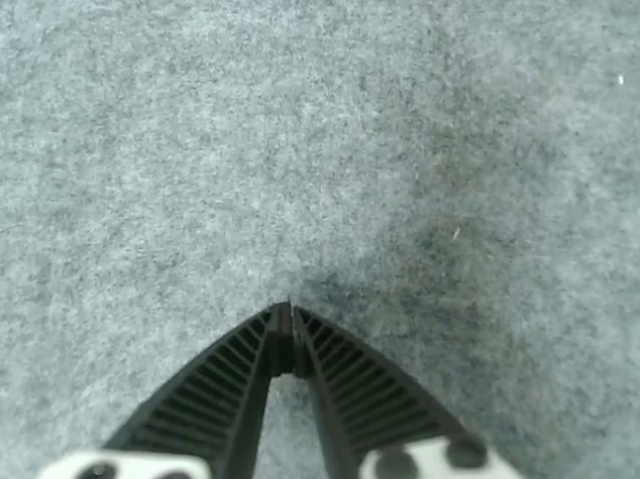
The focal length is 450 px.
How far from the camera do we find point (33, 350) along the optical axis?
0.152m

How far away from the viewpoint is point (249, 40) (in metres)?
0.180

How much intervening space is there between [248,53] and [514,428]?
0.531 feet

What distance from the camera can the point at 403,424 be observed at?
80 millimetres

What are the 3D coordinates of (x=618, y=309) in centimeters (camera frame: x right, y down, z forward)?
(9.8, 2.3, 15.1)

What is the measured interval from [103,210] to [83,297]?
0.032 meters

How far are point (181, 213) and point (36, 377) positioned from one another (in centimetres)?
7.1

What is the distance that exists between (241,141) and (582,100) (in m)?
0.127

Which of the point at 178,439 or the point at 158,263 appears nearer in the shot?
the point at 178,439

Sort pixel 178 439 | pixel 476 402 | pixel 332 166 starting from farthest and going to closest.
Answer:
pixel 332 166 > pixel 476 402 > pixel 178 439

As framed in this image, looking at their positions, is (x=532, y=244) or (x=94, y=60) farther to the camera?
(x=94, y=60)

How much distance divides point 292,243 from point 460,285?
0.194ft

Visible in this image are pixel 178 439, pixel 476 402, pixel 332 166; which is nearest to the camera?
pixel 178 439

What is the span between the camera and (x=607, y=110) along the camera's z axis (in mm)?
168

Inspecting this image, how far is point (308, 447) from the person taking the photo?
142 mm

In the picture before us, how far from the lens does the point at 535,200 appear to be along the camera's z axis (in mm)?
160

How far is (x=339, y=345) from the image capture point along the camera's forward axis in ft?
0.342

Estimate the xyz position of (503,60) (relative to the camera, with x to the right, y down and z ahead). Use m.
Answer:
(0.070, -0.068, 0.175)

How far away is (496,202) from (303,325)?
8.8 centimetres

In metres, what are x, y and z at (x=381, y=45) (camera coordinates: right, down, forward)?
(0.024, -0.075, 0.177)

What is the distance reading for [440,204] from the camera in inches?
6.33

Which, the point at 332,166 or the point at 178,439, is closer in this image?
the point at 178,439

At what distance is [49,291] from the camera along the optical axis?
15.7cm
